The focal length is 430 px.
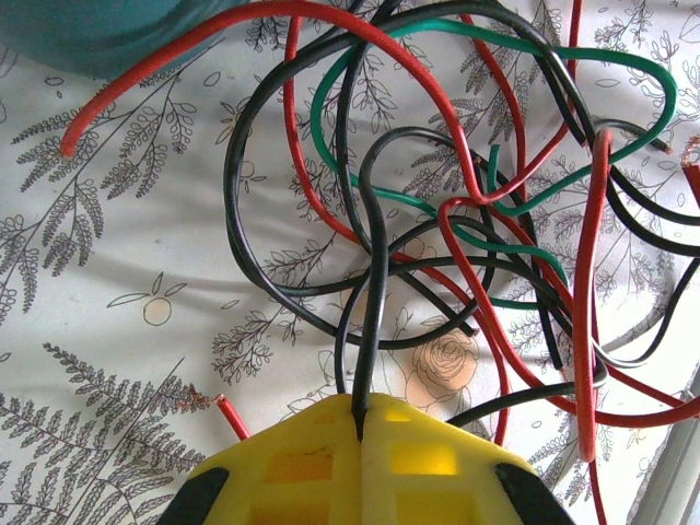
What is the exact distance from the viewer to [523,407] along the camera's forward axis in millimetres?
164

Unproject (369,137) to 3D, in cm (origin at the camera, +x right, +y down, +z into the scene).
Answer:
(0.5, -4.5, 15.1)

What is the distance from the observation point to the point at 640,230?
0.576 ft

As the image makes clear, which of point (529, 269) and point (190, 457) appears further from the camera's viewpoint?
point (529, 269)

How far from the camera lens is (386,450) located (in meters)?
0.068

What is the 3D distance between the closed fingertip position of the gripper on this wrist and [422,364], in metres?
0.063

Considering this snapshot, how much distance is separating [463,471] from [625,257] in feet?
0.524

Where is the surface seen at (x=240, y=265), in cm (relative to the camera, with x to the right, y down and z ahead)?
(-3.5, 0.1, 13.1)

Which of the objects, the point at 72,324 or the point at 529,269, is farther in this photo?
the point at 529,269

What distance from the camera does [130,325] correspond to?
0.126 metres

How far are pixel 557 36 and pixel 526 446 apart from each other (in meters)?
0.168

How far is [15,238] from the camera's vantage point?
0.390ft

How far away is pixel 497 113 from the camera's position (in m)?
0.166

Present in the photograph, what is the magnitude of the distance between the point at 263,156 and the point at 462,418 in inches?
4.33

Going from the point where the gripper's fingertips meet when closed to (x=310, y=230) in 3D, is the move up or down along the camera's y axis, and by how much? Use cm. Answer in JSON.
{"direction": "up", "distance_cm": 4.5}

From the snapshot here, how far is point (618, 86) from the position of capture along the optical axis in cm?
18.5

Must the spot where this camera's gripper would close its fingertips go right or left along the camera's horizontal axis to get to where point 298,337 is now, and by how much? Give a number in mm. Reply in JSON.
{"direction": "left", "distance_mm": 20}

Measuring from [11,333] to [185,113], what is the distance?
81mm

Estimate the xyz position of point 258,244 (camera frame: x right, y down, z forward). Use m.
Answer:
(-0.031, -0.006, 0.138)

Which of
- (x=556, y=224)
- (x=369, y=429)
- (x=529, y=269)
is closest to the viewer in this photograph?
(x=369, y=429)

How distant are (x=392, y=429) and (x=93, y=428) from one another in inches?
3.80

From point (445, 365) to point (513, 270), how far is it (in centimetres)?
4.2

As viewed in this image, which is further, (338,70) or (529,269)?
(529,269)

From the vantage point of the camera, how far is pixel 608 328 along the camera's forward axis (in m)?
0.178

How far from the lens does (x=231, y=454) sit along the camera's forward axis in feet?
0.223

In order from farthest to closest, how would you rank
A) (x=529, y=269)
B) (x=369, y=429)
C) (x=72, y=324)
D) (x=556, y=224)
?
(x=556, y=224) > (x=529, y=269) > (x=72, y=324) > (x=369, y=429)

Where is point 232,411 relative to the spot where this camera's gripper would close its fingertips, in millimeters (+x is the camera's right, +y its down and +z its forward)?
(-39, 12, 38)
